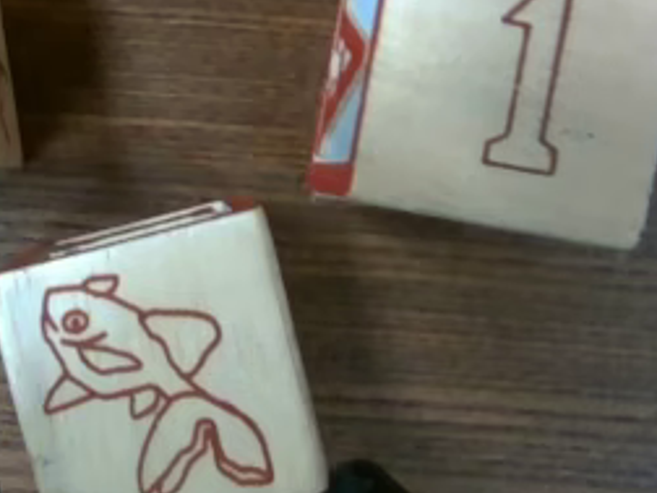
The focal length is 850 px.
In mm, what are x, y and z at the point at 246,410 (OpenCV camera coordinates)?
(-9, 17, 87)

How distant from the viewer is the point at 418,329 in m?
0.121

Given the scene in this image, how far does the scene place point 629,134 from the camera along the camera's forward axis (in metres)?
0.091

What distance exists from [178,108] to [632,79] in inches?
2.15

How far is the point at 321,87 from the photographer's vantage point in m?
0.115

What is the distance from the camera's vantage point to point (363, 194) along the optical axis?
0.087 meters

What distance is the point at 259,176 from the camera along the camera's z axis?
4.54 inches

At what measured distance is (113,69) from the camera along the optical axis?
110 millimetres

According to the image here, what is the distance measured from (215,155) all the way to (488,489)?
0.197 feet

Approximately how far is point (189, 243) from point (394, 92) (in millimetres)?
25

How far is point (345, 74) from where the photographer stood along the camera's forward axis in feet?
0.328

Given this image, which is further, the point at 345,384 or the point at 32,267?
the point at 345,384

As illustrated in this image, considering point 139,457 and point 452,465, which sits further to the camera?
point 452,465

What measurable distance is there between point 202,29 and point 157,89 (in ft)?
0.033

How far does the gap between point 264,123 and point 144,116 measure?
16mm

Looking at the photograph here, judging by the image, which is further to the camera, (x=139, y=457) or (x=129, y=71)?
(x=129, y=71)

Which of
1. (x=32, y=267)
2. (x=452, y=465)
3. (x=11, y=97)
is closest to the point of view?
(x=32, y=267)

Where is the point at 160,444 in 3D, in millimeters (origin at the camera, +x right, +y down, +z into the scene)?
(-17, 20, 86)

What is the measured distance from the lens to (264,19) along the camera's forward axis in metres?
0.113

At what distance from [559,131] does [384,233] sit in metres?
0.035

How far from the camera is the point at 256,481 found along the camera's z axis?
3.47 inches

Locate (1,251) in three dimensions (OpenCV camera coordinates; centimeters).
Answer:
(-4.5, 0.1, 11.0)

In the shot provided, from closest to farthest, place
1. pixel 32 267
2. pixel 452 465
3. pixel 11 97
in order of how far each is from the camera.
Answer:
pixel 32 267
pixel 11 97
pixel 452 465
